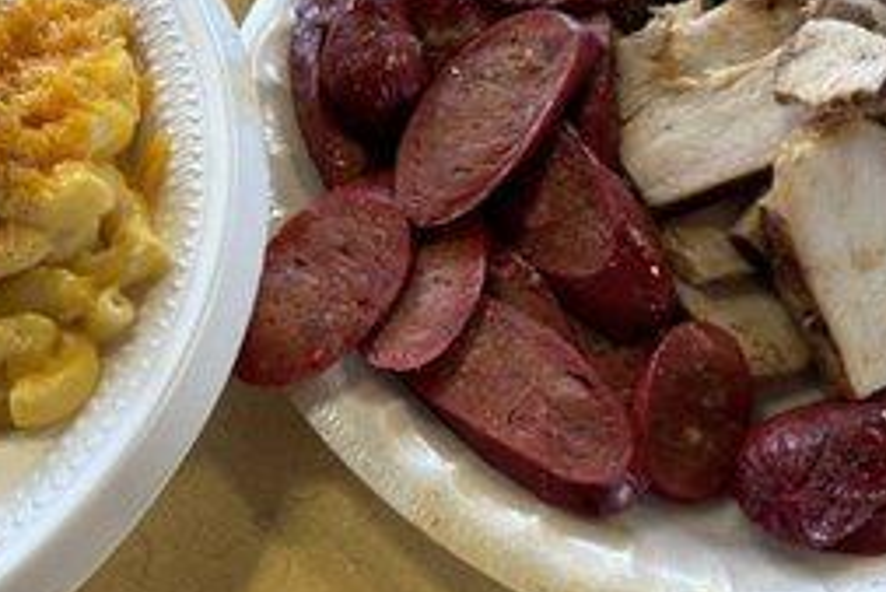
In this image, is the sliced sausage at [534, 411] over 300 millimeters away from the camera? yes
distance camera the point at [386, 78]
Report lengths in millimeters. approximately 431 millimeters
Tell me how far into the scene the point at [404, 394] sits, measured from the camera. Report lengths in millimeters. approximately 407 millimeters
